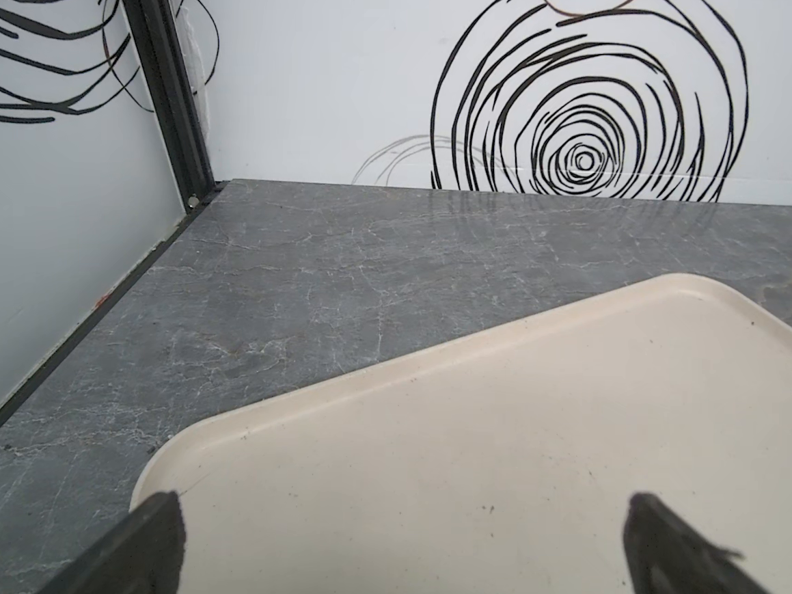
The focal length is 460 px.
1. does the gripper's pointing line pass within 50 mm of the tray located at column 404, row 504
no
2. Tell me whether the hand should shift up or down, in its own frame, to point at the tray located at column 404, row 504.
down
